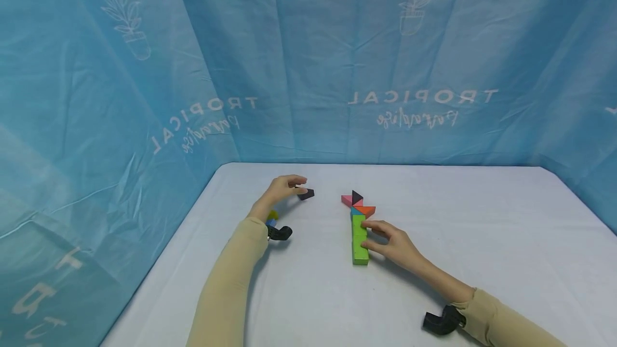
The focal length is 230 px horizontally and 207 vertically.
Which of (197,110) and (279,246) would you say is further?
(197,110)

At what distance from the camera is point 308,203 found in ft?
2.076

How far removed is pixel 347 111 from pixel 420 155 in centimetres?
28.5

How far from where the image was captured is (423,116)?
2.164 ft

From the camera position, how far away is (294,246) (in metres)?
0.532

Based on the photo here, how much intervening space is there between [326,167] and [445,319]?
20.27 inches

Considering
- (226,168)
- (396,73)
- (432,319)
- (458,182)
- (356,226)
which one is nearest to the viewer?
(432,319)

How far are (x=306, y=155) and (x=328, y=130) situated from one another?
4.78 inches

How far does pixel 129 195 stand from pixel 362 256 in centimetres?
45.8

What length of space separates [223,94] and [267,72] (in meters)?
0.140

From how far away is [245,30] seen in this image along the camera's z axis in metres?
0.536

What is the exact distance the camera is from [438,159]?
74.8cm

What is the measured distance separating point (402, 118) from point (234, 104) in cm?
47.7

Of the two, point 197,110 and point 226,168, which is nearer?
point 197,110

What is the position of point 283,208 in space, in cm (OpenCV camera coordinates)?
(-8.2, 10.7, 62.2)

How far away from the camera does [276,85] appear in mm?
625

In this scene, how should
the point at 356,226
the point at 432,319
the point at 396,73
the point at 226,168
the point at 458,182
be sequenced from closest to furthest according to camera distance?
the point at 432,319 → the point at 356,226 → the point at 396,73 → the point at 458,182 → the point at 226,168

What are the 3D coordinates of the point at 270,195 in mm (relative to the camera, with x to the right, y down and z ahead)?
(-99, 57, 531)

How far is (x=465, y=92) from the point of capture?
59.6cm

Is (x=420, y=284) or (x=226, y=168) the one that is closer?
(x=420, y=284)

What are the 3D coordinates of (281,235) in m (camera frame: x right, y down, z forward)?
(-0.070, 0.148, 0.496)

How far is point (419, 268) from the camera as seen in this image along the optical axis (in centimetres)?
41.6

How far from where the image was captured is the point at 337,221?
585 millimetres
